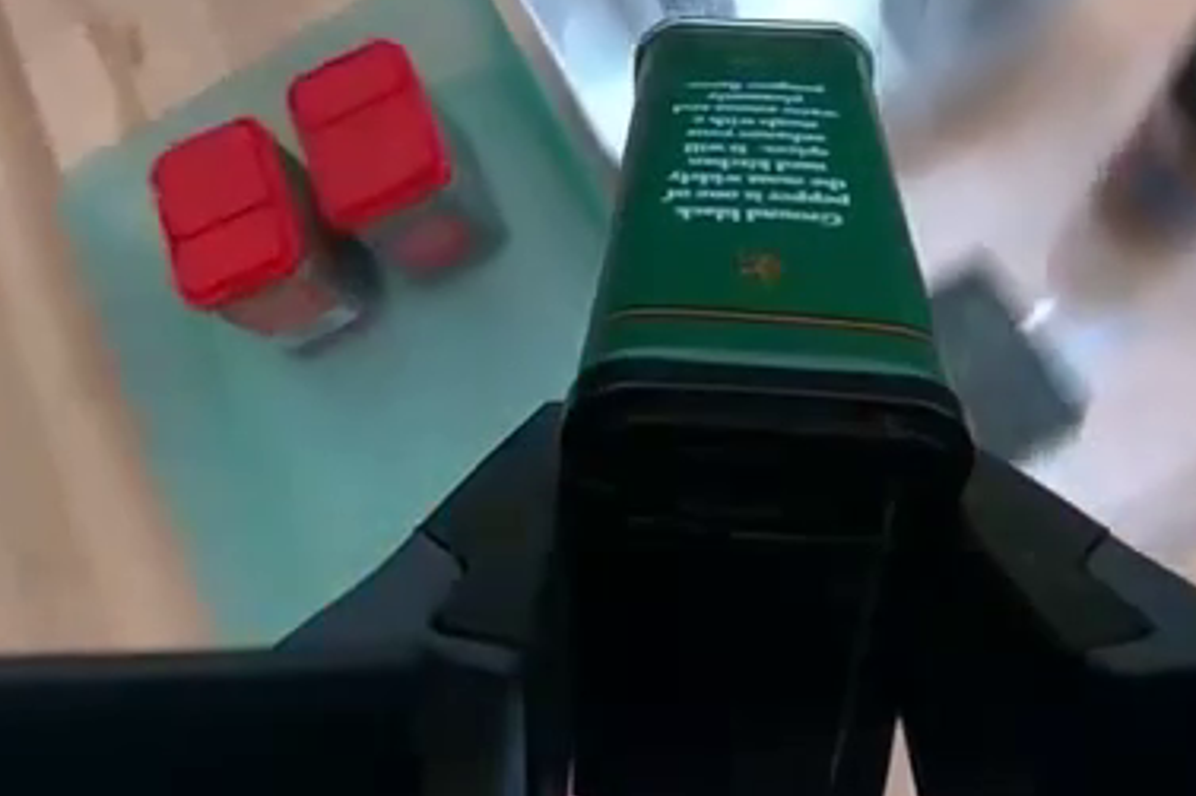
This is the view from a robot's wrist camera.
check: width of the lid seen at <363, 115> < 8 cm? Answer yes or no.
yes
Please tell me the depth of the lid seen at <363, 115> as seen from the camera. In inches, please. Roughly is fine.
14 in
